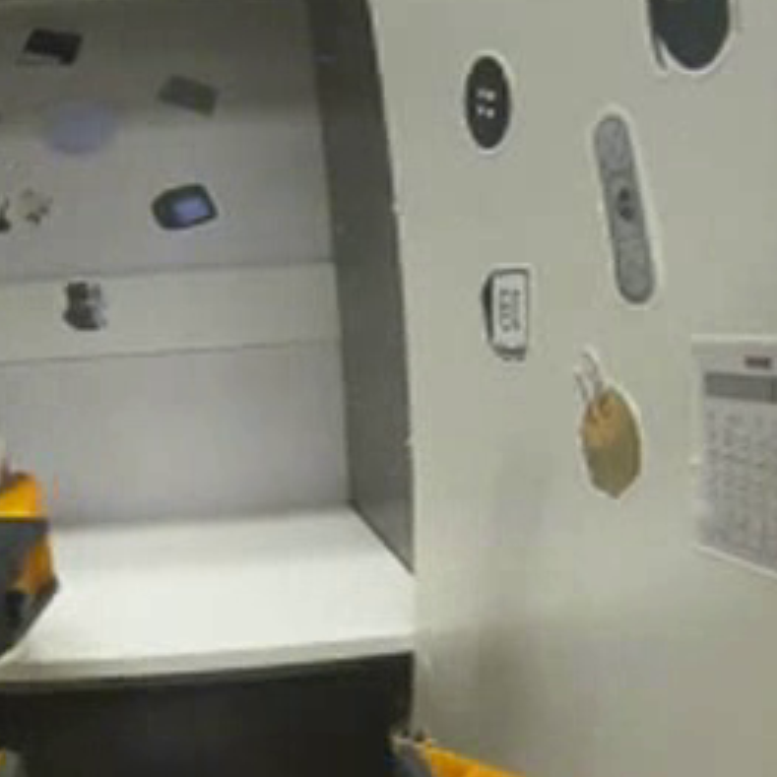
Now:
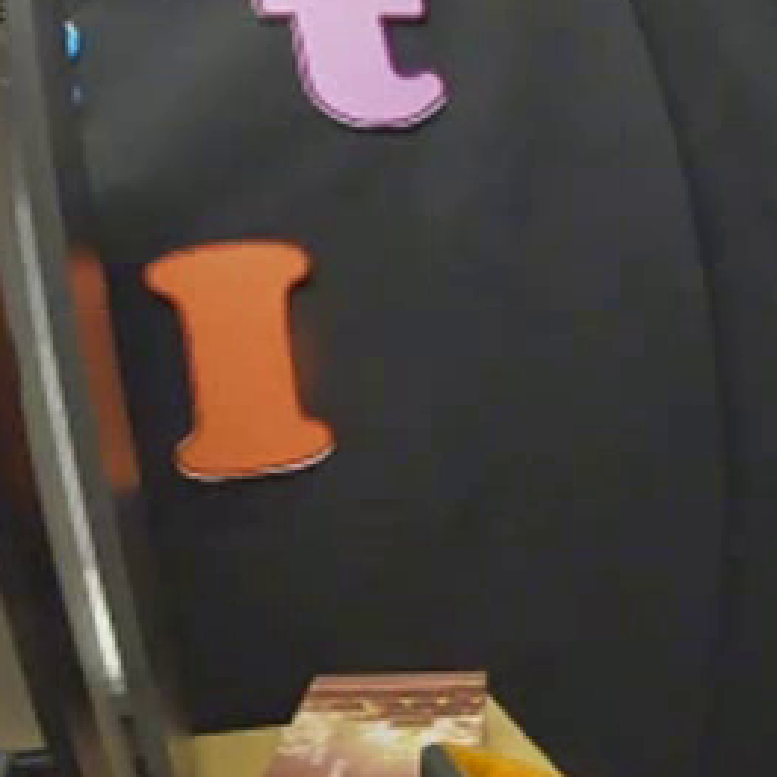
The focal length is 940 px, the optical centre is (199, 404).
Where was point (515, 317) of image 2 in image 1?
hidden
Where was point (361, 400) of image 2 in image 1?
hidden
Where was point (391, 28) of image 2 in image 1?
out of view
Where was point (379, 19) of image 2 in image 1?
out of view
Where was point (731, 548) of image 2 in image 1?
out of view
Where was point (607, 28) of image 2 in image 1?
out of view
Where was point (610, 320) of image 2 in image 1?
out of view
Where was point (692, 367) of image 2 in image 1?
out of view
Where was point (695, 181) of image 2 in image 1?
out of view
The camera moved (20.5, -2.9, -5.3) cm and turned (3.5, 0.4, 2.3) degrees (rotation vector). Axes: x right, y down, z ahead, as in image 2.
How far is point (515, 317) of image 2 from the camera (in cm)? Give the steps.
Same point in image 1: hidden, so can't triangulate
Depth by eye ≈ 105.4 cm
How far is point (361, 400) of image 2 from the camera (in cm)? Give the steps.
Same point in image 1: hidden, so can't triangulate
Depth by eye ≈ 105.5 cm
